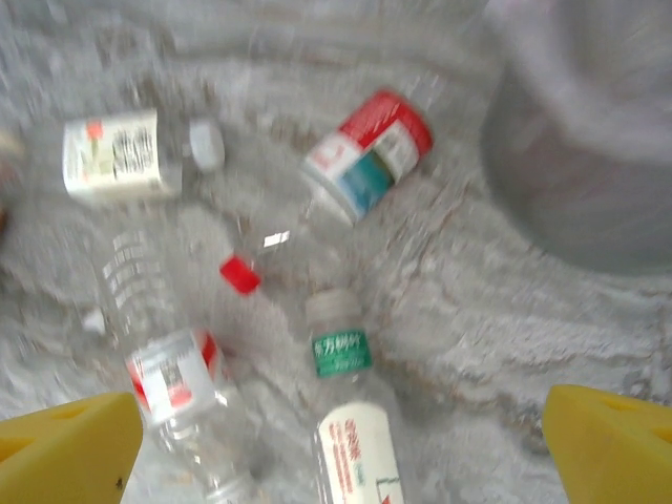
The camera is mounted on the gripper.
If the camera were centred on the white cap at column 206, row 142 and should pan to centre the white-labelled bottle at column 364, row 467, which pan direction would be an error, left or right?
Left.
Scanning the photo from right to left, which object comes up first: the white cap at column 206, row 142 or the white-labelled bottle at column 364, row 467?
The white-labelled bottle.
